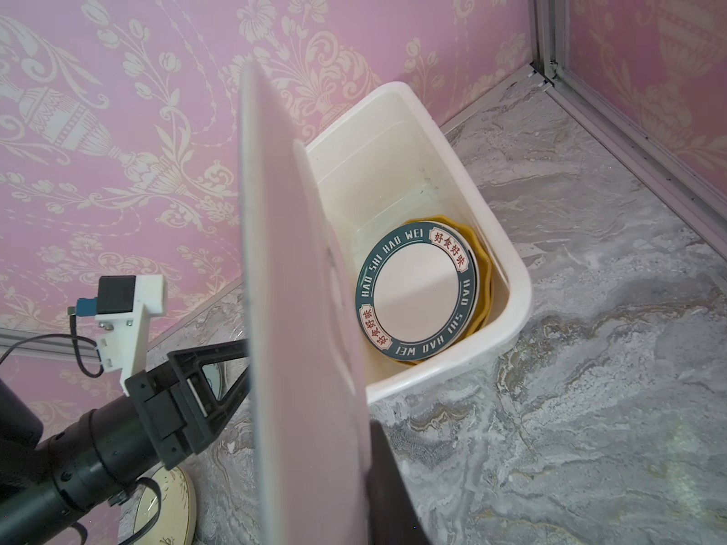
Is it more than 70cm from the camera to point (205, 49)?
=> no
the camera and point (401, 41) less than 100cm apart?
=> yes
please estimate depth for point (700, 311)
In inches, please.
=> 12.5in
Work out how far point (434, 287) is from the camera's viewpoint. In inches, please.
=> 16.6in
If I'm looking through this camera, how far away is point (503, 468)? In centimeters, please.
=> 35.5cm
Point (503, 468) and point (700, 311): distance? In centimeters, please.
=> 24.4cm
